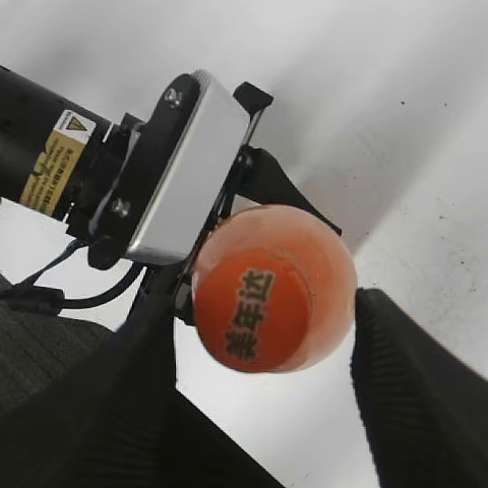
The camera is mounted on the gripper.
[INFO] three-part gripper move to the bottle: 0.2 centimetres right; 1.3 centimetres up; 0.2 centimetres forward
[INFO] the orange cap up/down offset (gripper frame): 0.8 centimetres up
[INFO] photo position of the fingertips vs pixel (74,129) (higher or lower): lower
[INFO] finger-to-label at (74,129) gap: 15.4 centimetres
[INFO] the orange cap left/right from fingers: 0.3 centimetres left
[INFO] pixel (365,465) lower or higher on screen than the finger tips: lower
